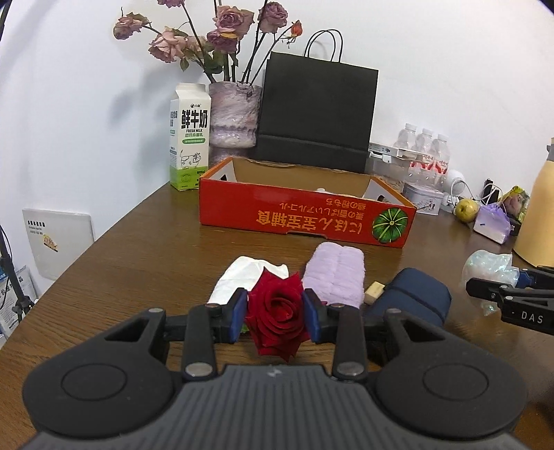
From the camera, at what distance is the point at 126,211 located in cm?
71.7

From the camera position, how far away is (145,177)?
677 millimetres

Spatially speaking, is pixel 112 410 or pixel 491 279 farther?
pixel 491 279

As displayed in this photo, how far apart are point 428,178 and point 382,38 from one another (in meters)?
0.43

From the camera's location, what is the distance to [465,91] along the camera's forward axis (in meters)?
0.58

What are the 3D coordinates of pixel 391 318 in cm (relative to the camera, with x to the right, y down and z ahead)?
(4.4, 3.3, 8.7)

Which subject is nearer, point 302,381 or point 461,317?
point 302,381

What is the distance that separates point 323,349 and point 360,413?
15.8cm

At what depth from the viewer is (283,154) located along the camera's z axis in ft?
1.83

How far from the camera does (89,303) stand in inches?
7.55

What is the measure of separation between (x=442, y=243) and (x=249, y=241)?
1.218 feet

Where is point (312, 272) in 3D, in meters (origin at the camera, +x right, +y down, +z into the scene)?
(0.032, 0.036, 0.225)

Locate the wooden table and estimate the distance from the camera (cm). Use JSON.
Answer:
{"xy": [139, 256], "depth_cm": 28.0}

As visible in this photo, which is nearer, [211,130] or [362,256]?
[362,256]

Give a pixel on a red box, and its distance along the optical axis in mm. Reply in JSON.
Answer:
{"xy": [305, 215], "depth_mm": 363}

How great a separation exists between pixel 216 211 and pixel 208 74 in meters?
0.34

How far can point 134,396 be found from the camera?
0.04 meters

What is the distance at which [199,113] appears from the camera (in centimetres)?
47.8

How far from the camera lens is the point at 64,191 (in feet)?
2.20

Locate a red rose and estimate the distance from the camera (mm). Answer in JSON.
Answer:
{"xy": [277, 312], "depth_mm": 147}
